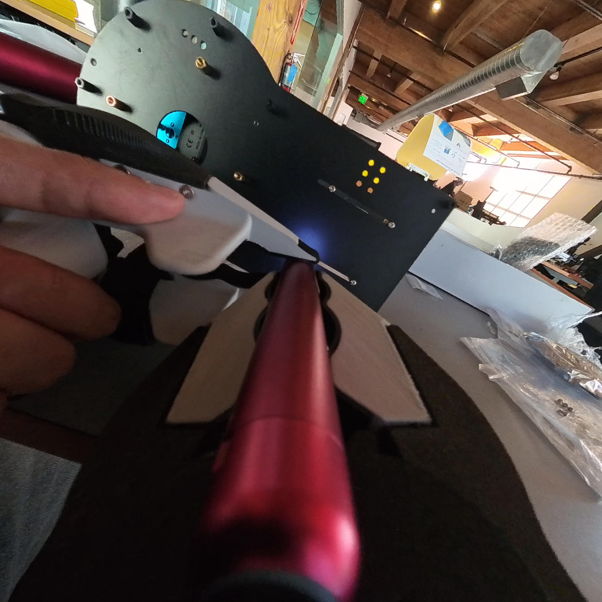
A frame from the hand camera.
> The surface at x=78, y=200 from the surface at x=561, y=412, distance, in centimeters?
42.4
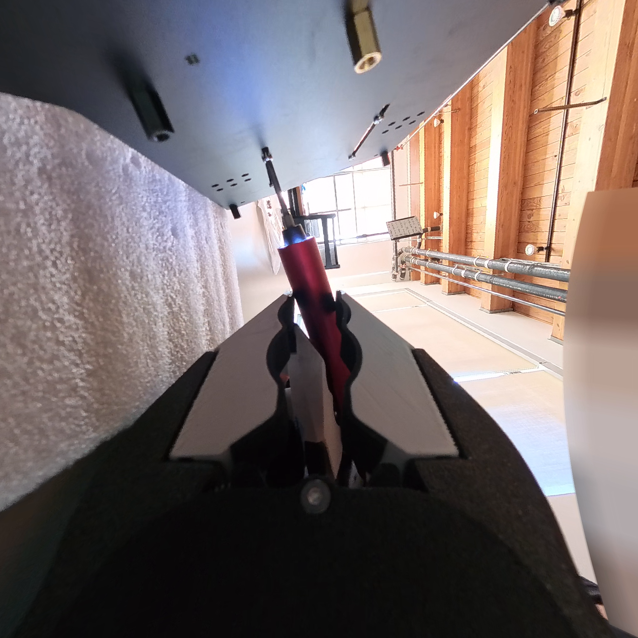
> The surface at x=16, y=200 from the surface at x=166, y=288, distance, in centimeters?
5.1
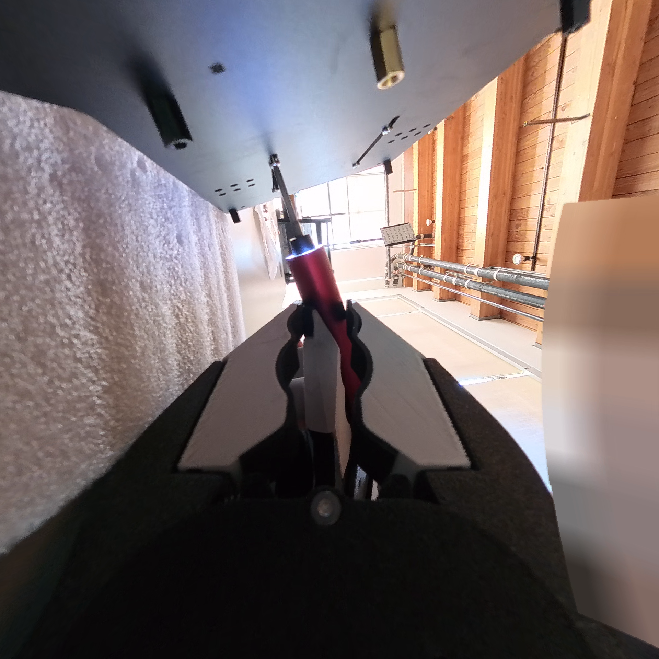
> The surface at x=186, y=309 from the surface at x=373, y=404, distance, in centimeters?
8.3
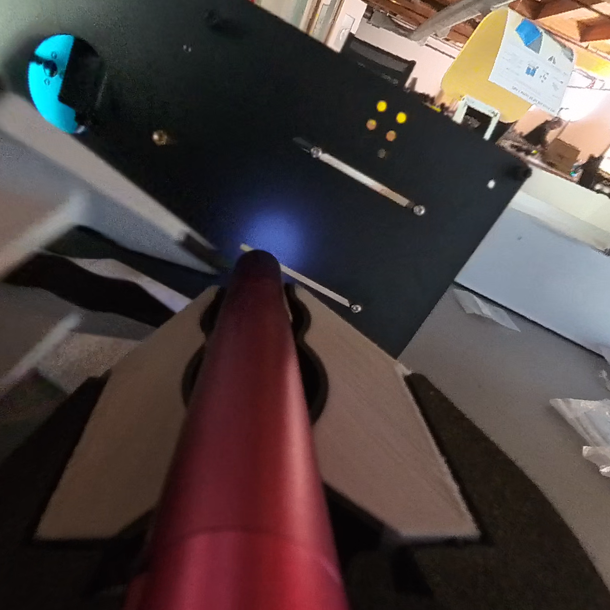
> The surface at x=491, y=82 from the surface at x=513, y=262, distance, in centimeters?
119.3
